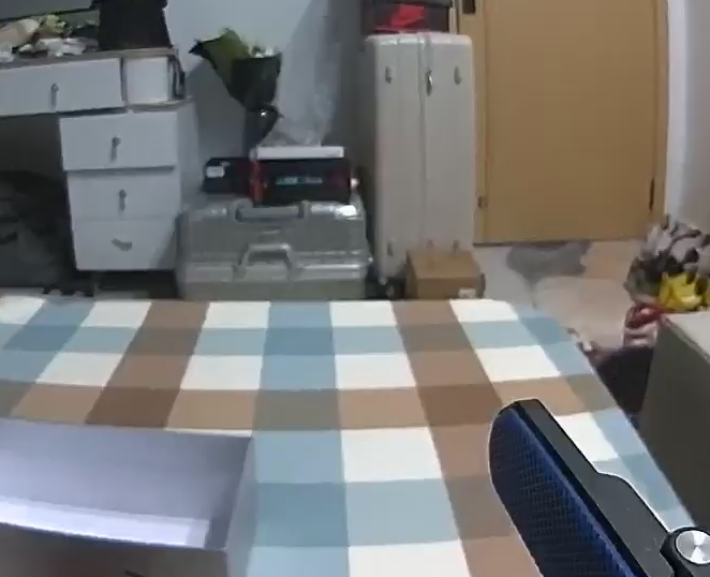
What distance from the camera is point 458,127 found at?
1.750 metres

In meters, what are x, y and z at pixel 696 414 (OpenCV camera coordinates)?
(0.270, 0.102, 0.462)

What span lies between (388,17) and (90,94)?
869 millimetres

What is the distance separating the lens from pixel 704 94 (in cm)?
214.1

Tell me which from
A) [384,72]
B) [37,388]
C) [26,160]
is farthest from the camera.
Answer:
[26,160]

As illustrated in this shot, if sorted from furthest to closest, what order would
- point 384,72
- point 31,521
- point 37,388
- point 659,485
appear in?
point 384,72 > point 37,388 > point 659,485 > point 31,521

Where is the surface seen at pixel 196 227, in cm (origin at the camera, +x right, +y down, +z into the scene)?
(-38.6, -14.7, 158.4)

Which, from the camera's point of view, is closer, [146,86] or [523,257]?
[146,86]

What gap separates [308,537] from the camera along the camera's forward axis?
36.3cm

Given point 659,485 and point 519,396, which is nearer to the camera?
point 659,485

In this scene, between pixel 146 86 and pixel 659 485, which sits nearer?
pixel 659 485

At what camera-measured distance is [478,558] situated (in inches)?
13.63

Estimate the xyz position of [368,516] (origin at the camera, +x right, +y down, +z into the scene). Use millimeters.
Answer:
(12, 136, 382)

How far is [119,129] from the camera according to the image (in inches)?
67.54

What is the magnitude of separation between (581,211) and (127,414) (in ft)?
7.274

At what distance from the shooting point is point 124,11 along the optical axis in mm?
1659

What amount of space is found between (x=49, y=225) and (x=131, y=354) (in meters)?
1.586

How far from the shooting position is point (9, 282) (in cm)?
188.1

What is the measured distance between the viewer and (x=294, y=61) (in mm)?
2138

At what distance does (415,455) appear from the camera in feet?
1.464

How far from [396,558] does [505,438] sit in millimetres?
267

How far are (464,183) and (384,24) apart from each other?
50.1 centimetres

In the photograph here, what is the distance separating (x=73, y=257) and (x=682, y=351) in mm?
1828
